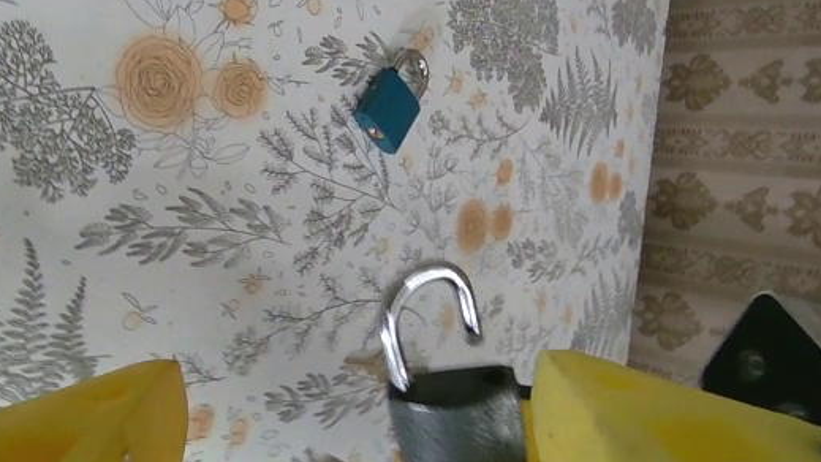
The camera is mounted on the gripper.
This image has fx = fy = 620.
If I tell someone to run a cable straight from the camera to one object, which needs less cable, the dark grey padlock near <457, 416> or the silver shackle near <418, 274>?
the dark grey padlock
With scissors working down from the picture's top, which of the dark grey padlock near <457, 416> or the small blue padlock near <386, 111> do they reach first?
the small blue padlock
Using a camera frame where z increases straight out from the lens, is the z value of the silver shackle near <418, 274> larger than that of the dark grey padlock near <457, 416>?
yes
